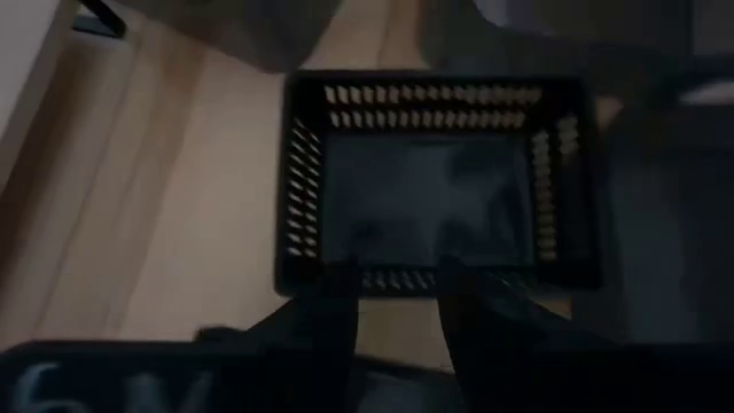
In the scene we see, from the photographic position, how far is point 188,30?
261 mm

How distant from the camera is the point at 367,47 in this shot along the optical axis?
0.256 m

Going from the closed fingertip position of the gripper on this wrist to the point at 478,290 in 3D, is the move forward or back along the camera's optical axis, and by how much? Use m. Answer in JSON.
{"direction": "back", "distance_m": 0.030}

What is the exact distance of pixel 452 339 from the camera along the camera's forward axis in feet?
0.302

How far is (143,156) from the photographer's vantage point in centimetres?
24.3

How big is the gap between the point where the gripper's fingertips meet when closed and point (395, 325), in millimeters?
123

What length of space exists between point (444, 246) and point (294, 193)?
3.82 inches

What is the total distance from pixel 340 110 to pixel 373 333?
0.441ft

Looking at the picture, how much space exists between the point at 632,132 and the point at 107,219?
1.130ft

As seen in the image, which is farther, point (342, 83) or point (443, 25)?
point (443, 25)

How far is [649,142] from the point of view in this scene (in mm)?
239

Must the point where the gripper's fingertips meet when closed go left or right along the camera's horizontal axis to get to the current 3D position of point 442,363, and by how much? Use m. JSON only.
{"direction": "right", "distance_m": 0.032}

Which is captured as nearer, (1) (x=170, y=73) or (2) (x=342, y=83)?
(2) (x=342, y=83)

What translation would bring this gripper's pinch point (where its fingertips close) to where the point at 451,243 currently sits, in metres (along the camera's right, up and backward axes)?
(0.040, -0.002, -0.120)

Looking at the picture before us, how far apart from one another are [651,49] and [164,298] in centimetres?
35.9

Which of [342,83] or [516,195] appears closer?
[342,83]

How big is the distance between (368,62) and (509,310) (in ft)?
0.721

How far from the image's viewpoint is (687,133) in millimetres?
240

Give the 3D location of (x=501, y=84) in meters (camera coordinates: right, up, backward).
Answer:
(0.070, 0.067, -0.197)

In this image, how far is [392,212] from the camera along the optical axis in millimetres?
233

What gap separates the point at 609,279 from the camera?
224 millimetres

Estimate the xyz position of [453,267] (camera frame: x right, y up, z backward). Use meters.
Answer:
(0.021, -0.015, -0.094)

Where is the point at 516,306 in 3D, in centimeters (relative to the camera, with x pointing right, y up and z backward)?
(2.9, -1.9, -7.2)

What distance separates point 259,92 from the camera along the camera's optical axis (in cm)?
25.1

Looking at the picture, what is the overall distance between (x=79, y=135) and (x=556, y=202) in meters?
0.309
